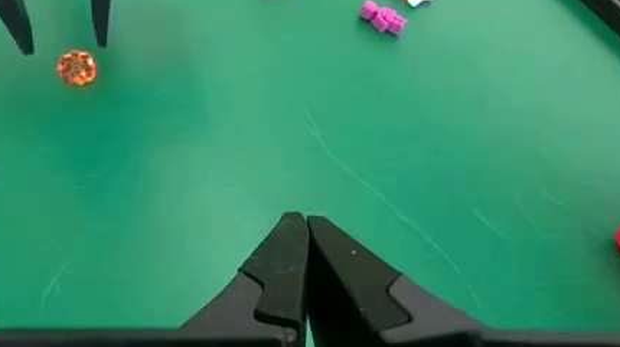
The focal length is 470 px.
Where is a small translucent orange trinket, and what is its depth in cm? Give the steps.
Location: (77, 66)
Edges: (56, 68), (97, 68)
Apparent span = 97 - 56 = 41 px
Real span ≈ 2.4 cm
Distance from the camera = focal length × real span / apparent span = 470 × 2.4 / 41 = 27.5 cm
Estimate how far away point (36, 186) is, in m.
0.246
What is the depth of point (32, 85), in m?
0.282
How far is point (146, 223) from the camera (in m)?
0.243
